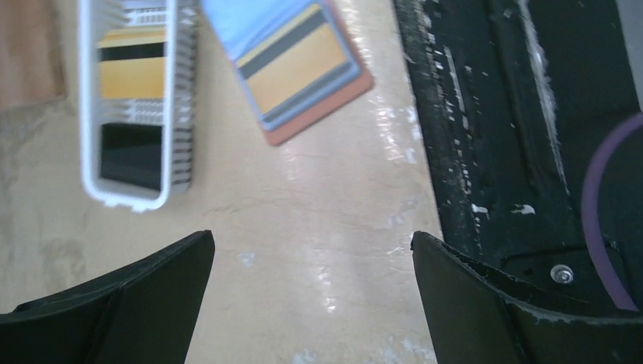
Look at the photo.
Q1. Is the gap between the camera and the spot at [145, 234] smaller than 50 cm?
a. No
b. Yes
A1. b

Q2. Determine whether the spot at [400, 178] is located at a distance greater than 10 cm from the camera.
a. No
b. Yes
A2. b

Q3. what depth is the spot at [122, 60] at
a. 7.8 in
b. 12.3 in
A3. b

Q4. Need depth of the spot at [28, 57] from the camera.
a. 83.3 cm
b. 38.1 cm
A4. b

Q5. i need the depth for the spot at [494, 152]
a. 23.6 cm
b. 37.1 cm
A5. a

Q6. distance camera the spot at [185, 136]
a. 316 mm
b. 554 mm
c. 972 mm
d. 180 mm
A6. a

